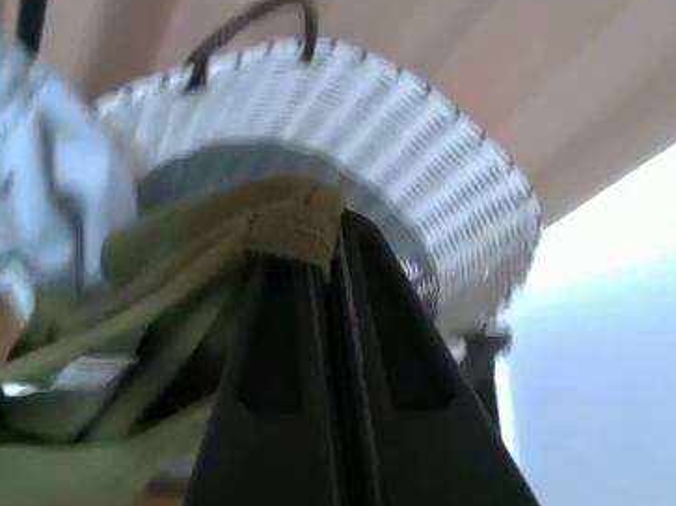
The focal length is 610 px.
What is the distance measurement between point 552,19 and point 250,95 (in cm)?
43.2

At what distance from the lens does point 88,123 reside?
1.240 feet

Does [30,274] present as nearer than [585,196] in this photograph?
Yes

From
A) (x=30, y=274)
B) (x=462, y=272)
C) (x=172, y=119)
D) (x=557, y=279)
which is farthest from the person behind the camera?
(x=557, y=279)

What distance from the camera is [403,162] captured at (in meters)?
0.738

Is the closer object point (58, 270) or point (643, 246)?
point (58, 270)

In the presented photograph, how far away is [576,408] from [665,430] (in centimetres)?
13.3

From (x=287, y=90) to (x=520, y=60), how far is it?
0.379 metres

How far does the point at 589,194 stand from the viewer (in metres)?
0.999

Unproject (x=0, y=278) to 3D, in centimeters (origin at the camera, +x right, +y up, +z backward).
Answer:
(-21.5, -1.6, -36.6)

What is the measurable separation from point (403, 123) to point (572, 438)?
0.515 metres

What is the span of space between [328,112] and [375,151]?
0.082 metres

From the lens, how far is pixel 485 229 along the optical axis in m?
0.724

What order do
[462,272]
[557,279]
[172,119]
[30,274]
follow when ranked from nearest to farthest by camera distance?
[30,274]
[172,119]
[462,272]
[557,279]

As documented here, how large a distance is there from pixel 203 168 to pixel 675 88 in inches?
24.30

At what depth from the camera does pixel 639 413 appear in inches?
32.18

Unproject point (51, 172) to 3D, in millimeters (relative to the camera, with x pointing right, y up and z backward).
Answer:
(-183, 52, -370)

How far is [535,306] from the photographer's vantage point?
3.362ft

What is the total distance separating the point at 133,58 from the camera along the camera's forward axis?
0.819 m

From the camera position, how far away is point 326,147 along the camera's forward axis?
72.6 centimetres

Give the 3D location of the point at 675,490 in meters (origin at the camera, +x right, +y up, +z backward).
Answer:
(0.392, -0.278, -0.749)

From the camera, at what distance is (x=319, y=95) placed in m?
0.653

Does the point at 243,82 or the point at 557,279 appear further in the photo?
the point at 557,279
